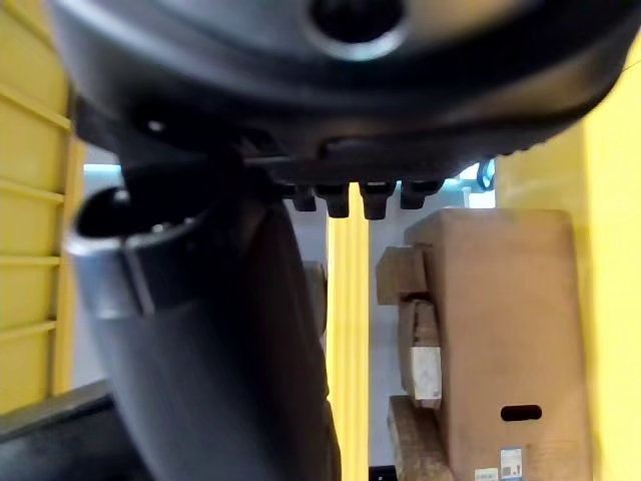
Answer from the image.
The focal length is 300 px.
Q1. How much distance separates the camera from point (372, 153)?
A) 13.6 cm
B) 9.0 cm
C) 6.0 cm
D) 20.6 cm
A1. C)

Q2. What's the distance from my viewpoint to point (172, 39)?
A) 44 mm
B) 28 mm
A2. A)

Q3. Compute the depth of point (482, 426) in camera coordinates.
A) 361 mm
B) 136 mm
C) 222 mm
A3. B)

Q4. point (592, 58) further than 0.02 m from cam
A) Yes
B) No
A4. A)

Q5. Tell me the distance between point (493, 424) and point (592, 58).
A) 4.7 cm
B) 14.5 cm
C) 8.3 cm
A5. B)

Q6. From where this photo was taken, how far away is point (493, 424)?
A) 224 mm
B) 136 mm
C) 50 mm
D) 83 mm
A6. B)

